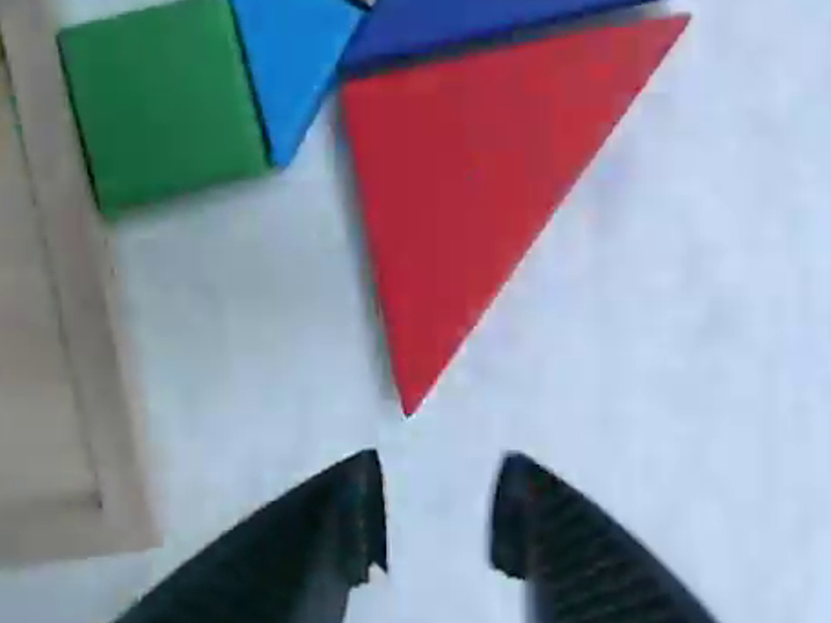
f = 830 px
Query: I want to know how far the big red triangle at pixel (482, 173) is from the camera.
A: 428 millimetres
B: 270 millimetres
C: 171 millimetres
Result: C: 171 millimetres
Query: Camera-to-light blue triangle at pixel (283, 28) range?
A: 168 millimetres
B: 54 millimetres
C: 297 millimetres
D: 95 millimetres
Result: A: 168 millimetres
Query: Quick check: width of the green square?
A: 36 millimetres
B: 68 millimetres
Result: A: 36 millimetres
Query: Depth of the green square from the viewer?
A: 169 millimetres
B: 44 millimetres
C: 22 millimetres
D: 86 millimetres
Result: A: 169 millimetres
